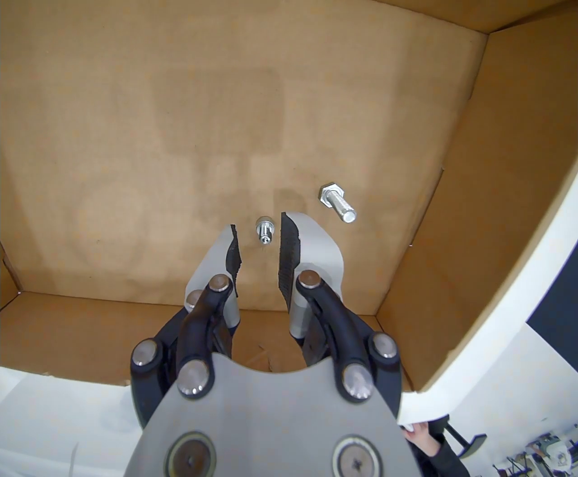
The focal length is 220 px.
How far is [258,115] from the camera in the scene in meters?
0.116

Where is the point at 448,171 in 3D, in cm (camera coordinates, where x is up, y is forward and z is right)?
(3.4, 12.2, 10.1)

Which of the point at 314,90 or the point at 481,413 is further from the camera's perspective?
the point at 481,413

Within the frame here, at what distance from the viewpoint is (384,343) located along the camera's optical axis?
68 mm

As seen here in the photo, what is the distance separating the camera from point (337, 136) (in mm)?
121

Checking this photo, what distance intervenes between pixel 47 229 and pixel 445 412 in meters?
0.532

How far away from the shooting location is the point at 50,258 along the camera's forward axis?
0.153 metres

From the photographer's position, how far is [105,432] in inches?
11.51

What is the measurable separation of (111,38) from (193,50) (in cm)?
4.0

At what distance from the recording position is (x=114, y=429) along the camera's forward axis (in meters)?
0.279

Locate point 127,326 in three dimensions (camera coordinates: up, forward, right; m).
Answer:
(-0.071, 0.154, -0.108)

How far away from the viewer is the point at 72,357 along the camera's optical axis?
0.419ft

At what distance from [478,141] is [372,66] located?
0.067 m

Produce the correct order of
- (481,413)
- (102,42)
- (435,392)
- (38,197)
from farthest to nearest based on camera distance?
(481,413) > (435,392) > (38,197) > (102,42)

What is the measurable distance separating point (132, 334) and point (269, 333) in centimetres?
9.6

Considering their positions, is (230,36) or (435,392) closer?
(230,36)

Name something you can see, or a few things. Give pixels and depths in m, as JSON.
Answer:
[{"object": "larger hex bolt", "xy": [336, 202], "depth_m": 0.116}, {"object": "box floor", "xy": [181, 113], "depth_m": 0.114}, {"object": "small silver bolt", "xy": [263, 230], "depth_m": 0.135}]

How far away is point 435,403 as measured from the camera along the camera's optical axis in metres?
0.286
